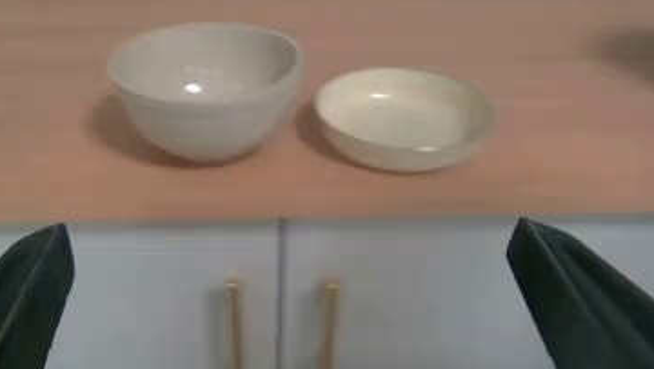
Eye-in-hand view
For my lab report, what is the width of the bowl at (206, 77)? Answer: 4.9 inches
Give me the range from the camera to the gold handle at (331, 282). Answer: 20.1 inches
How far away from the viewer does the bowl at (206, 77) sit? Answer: 20.1 inches
